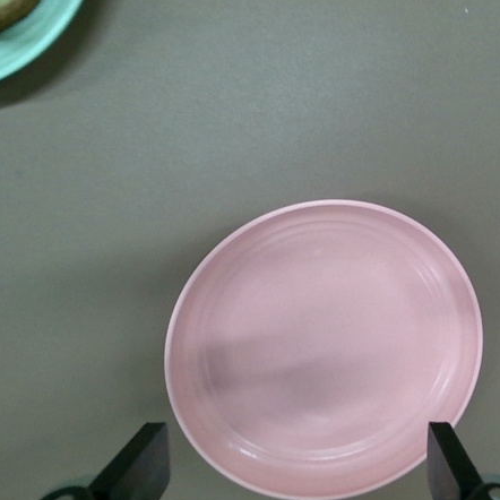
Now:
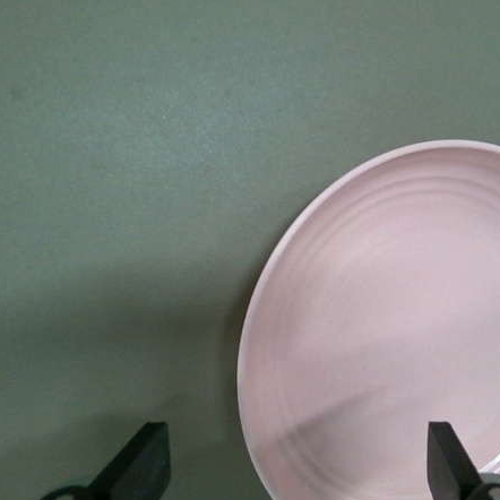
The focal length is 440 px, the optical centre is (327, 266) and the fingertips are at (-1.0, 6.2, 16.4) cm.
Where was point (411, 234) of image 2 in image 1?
[313, 253]
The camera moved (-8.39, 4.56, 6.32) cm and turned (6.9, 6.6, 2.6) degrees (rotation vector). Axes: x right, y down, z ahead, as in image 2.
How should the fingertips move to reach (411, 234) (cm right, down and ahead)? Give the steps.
In image 1: (313, 253)
Lens distortion: small
Corrected for the turn = (313, 253) rotated by (-6.9, -6.6, -2.6) degrees = (262, 308)
Shift in x = 262 − 411 = -149 px
Pixels from centre = 262 − 327 = -65 px
Depth = (focal length × move right − pixels from centre × move ahead) / shift = (440 × (-8.39) − (-65) × 6.32) / (-149) = (-3691.6 − (-410.8)) / (-149) = -3280.8 / (-149) = 22.0 cm
Right of the camera = (x − centre x) × depth / focal length = (411 − 327) × 22.0 / 440 = 4.2 cm
Down from the camera = (y − centre y) × depth / focal length = (234 − 266) × 22.0 / 440 = -1.6 cm
Offset = (right, down, depth) − fingertips = (4.2, -1.6, 22.0) − (-1.0, 6.2, 16.4) = (5.2, -7.8, 5.6) cm
Is that point where the fingertips would close? no
